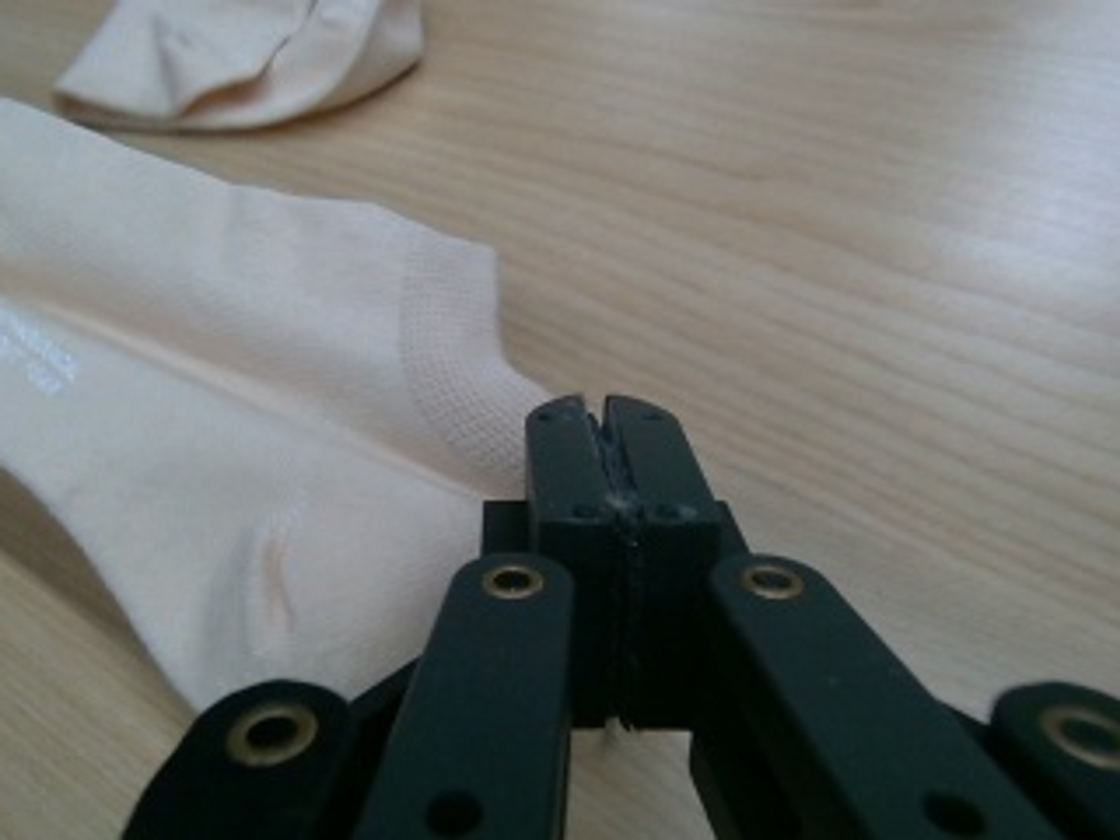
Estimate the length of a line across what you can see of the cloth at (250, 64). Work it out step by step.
Physical size ~ 10.3 cm
Edges: (75, 64), (414, 64)
Apparent size = 414 - 75 = 339 px
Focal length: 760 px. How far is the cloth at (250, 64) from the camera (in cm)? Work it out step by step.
Depth = focal length * physical size / apparent size = 760 * 10.3 / 339 = 23.1 cm
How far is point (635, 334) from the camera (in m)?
0.168
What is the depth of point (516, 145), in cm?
21.0
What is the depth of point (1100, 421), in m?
0.145
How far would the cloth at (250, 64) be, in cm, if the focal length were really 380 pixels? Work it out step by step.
Depth = focal length * physical size / apparent size = 380 * 10.3 / 339 = 11.5 cm
